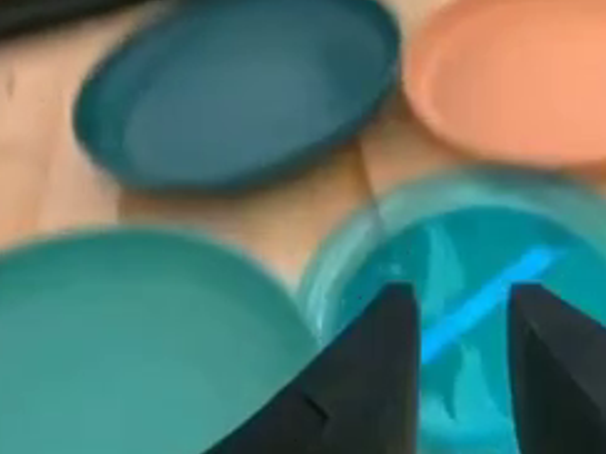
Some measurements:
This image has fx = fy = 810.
> What's the camera depth reading for the spot at (445, 405)? A rough figure will do.
0.32 metres
> does the spot at (51, 111) sit closer to the lens than the spot at (534, 115) does
No
> What is the direct line distance between the spot at (58, 280) and the spot at (534, 115)? A rough figure will do.
0.25 metres
